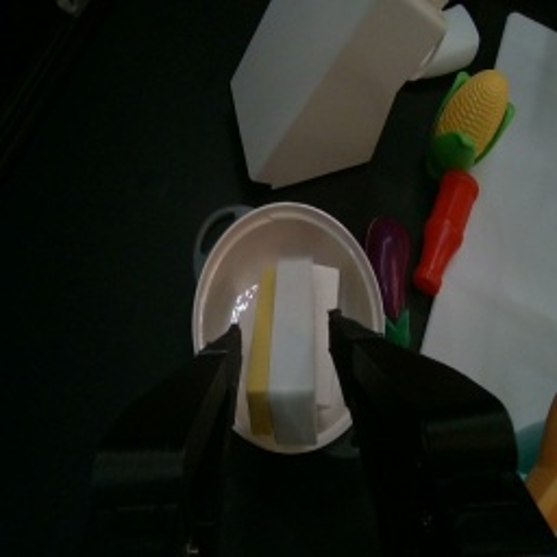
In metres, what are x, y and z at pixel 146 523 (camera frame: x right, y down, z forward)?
(-0.027, 0.037, 0.068)

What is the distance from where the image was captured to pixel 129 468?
0.227 ft

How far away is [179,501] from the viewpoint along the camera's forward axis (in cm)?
6.9

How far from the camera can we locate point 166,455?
0.070 meters

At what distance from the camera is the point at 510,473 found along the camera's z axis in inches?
2.83

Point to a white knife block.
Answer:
(336, 88)

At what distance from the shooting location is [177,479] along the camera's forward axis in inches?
2.70

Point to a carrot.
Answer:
(447,229)

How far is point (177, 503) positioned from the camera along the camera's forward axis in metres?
0.069

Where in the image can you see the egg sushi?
(296, 344)

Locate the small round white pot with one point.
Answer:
[246, 244]

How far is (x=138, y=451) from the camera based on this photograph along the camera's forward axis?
0.071 meters

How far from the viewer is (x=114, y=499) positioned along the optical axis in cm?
6.9
